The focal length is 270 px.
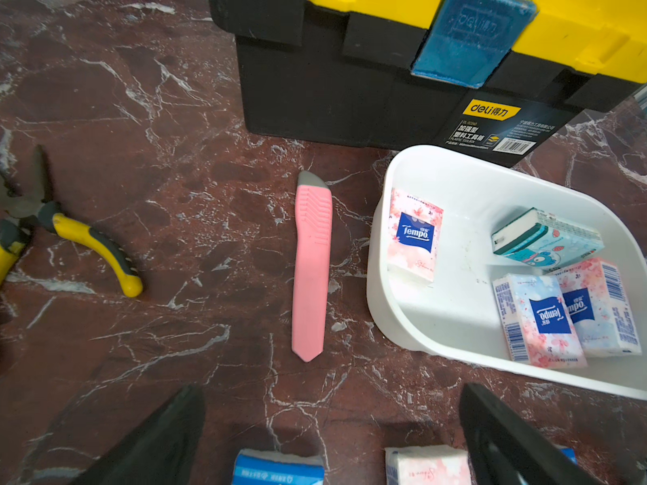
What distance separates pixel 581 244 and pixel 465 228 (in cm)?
9.7

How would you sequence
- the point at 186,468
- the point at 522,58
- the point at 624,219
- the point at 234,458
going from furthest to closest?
the point at 624,219 > the point at 522,58 > the point at 234,458 > the point at 186,468

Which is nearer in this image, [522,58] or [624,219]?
[522,58]

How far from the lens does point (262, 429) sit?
186mm

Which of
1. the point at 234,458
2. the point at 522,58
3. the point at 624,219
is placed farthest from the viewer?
the point at 624,219

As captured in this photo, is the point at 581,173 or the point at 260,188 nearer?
the point at 260,188

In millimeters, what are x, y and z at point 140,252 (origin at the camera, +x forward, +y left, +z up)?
(217, 143, -7)

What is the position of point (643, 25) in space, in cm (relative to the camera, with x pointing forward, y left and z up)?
(19.2, -23.6, 15.0)

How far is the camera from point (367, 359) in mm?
218

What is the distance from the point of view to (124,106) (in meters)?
0.268

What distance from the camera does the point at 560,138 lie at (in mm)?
399

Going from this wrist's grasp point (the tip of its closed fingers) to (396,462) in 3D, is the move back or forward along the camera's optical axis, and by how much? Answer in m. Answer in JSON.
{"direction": "forward", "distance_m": 0.076}

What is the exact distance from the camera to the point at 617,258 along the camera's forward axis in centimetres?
24.2

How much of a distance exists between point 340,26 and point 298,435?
0.869 feet

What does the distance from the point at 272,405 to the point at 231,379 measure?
0.110 ft

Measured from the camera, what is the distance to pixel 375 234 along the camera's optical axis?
214 millimetres

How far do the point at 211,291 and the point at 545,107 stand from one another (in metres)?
0.343

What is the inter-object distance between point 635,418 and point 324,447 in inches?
11.55

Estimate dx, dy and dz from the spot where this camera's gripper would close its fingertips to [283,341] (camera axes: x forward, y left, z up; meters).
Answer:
(0.116, 0.033, -0.021)

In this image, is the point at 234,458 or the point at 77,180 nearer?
the point at 234,458

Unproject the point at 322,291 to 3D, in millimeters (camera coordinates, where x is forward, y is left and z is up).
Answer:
(222, 0, -38)

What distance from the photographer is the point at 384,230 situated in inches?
7.55

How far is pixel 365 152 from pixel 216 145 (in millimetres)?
157

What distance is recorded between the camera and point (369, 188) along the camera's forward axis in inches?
11.34

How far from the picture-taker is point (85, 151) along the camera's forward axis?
24.1cm

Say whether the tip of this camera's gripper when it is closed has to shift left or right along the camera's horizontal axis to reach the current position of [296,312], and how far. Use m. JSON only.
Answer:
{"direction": "left", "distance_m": 0.024}

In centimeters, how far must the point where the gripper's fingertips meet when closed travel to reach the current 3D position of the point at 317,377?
11.9
